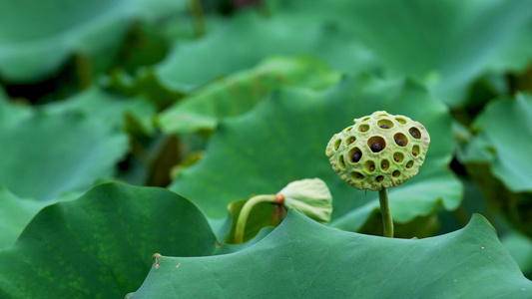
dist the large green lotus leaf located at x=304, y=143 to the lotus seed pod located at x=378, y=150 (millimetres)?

The lotus seed pod located at x=378, y=150 lies at a distance from the large green lotus leaf located at x=304, y=143 of about 425 mm.

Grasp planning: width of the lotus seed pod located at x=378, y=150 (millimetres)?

For the lotus seed pod located at x=378, y=150, the width is 90 mm.

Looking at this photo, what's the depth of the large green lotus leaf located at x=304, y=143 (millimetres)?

Measured from the camera, the large green lotus leaf located at x=304, y=143 is 1330 mm away.

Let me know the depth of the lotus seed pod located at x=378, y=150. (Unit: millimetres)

The photo places the lotus seed pod located at x=378, y=150 at a depth of 909 mm.

